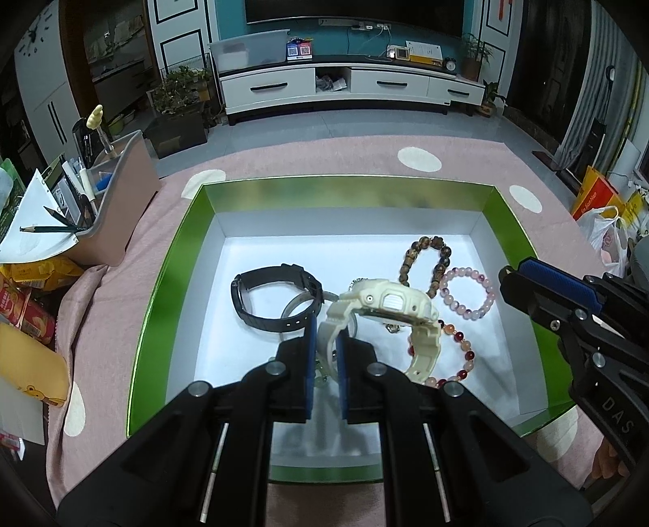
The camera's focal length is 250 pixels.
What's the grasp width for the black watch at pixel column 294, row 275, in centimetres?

6.7cm

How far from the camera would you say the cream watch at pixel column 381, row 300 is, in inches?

4.2in

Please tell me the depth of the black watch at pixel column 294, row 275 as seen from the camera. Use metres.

0.202m

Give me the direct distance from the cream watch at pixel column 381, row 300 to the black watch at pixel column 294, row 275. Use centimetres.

10.7cm

